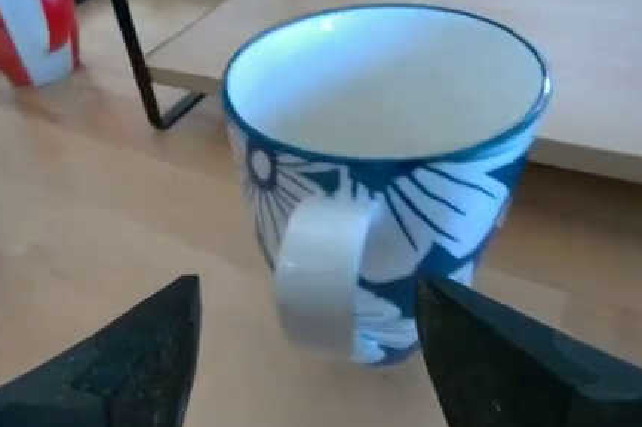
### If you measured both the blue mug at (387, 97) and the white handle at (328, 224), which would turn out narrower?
the white handle

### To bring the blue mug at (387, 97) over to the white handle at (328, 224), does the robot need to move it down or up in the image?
down

